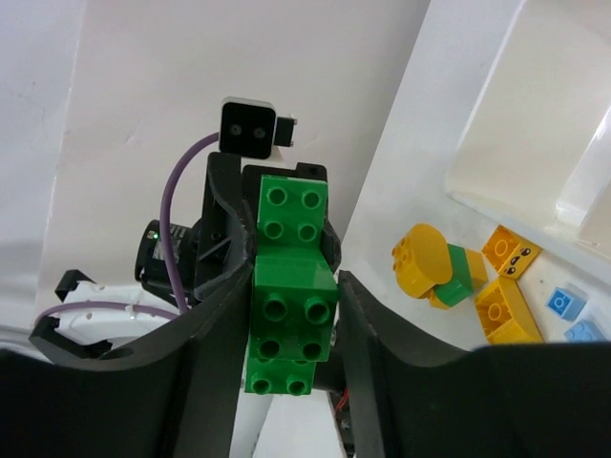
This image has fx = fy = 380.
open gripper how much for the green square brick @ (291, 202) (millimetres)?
31mm
